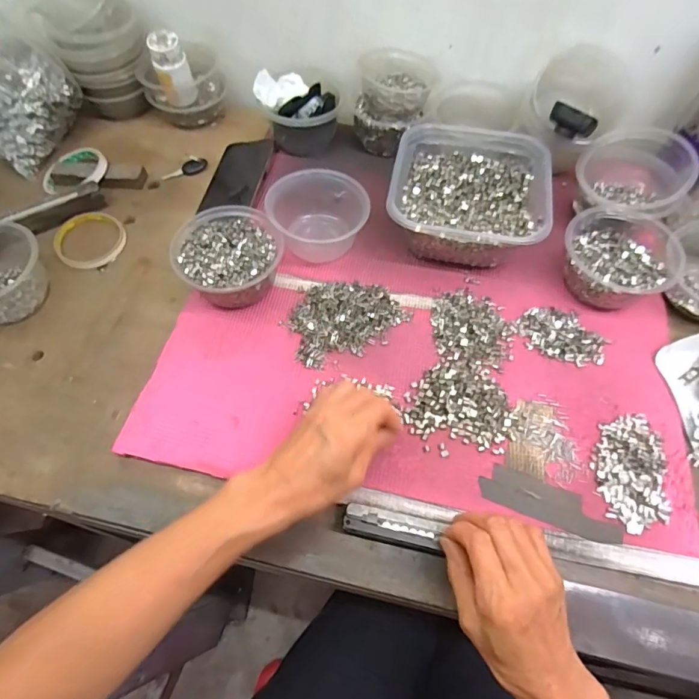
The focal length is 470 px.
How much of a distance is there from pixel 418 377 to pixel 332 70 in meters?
0.459

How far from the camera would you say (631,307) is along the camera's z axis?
1.701 feet

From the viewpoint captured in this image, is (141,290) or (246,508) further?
(141,290)

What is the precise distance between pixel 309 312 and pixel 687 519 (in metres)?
0.399

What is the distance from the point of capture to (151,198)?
62.5 centimetres

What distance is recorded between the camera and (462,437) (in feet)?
1.446

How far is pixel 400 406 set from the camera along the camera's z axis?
45.6 centimetres

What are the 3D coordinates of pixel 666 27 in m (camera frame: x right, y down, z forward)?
(0.373, -0.379, 0.549)

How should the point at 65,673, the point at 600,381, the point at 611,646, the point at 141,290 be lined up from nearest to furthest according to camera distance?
the point at 65,673 → the point at 611,646 → the point at 600,381 → the point at 141,290

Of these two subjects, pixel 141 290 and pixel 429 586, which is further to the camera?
pixel 141 290

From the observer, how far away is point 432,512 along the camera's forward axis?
0.410 m

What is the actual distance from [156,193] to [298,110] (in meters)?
0.222

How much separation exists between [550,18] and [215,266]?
51.2 centimetres

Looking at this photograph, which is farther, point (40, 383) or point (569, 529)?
point (40, 383)

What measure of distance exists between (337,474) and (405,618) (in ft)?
0.838

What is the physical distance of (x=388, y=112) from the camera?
603mm

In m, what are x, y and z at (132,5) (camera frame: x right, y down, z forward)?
(-0.289, -0.457, 0.619)

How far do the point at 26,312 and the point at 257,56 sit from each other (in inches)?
18.31

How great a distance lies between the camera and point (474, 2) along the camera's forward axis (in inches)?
22.74

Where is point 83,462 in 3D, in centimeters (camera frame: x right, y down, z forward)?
(-25.0, 10.6, 43.8)

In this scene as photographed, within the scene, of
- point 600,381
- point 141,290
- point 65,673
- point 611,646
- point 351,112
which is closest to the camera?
point 65,673

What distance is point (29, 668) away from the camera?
273 millimetres

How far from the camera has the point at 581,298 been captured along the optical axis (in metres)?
0.522
